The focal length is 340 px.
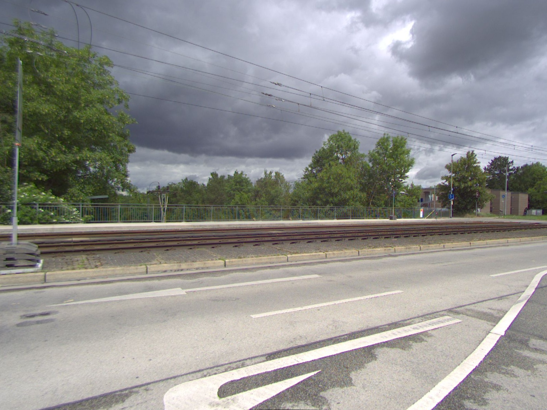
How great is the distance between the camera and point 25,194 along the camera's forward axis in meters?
19.6

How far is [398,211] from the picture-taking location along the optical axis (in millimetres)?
41954

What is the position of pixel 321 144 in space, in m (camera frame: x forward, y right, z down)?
(46.04, 6.65, -8.01)

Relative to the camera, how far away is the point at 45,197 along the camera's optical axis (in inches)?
795

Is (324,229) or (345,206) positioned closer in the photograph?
(324,229)

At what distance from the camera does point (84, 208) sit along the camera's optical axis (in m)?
24.1

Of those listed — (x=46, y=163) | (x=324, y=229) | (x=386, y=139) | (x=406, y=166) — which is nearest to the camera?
(x=324, y=229)

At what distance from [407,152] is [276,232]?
29.5 m

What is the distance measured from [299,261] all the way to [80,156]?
64.2 feet

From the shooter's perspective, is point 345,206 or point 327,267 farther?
point 345,206

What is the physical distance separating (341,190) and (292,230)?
19.9 m

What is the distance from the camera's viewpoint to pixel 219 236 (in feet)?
42.1

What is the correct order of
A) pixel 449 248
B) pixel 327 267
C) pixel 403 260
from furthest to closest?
pixel 449 248
pixel 403 260
pixel 327 267

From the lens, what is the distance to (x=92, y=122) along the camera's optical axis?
22.7 m

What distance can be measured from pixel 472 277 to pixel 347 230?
365 inches

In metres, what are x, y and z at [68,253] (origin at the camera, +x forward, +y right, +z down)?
(9.30, -5.52, 1.24)

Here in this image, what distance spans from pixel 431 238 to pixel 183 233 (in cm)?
995

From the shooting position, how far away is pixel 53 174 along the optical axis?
2377cm

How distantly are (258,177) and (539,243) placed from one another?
5446cm

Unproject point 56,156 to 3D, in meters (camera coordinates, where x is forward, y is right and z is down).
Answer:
(20.78, -13.00, -2.79)

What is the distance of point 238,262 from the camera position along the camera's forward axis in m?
8.57

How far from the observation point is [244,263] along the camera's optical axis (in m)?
8.58

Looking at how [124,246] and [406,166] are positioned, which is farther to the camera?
[406,166]
